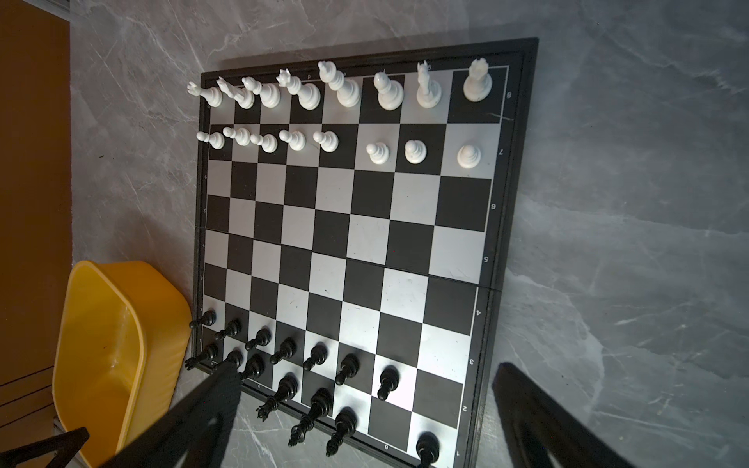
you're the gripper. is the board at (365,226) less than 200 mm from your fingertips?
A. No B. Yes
B
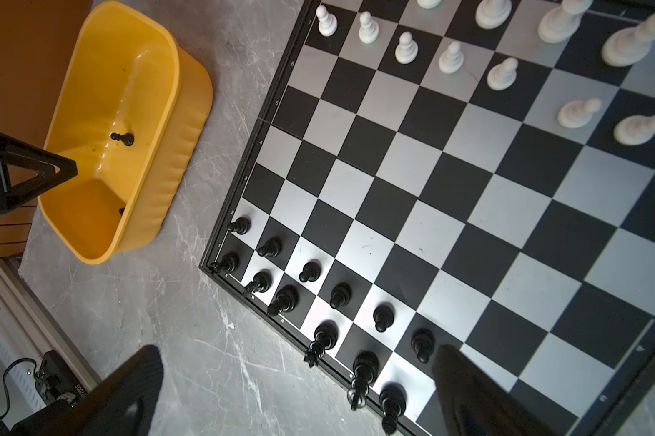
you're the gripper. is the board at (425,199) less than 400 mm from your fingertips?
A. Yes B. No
A
